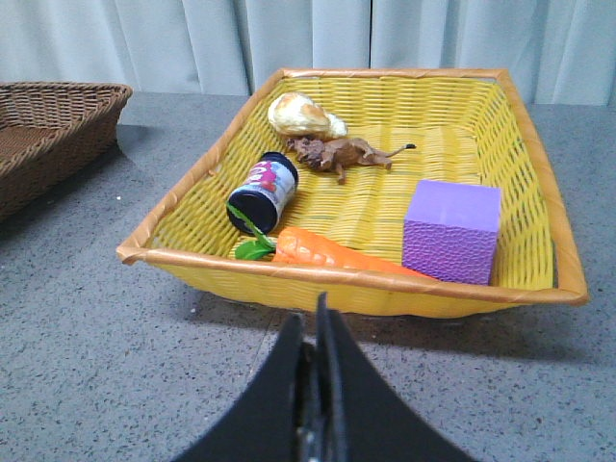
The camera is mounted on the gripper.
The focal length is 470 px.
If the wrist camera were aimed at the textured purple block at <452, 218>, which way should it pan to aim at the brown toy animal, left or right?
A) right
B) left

B

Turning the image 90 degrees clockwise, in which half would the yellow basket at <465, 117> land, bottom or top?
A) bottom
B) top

A

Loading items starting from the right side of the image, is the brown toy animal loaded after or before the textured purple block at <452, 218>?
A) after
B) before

A

